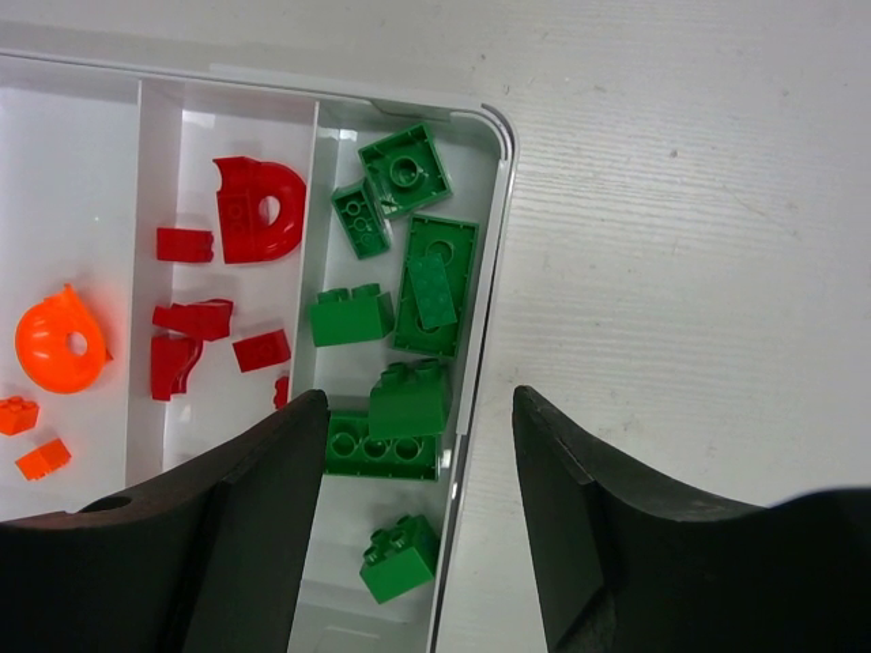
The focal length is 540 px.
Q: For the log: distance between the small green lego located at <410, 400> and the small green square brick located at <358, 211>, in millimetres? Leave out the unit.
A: 88
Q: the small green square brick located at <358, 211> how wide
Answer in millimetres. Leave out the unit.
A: 20
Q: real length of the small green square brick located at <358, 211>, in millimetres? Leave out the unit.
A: 34
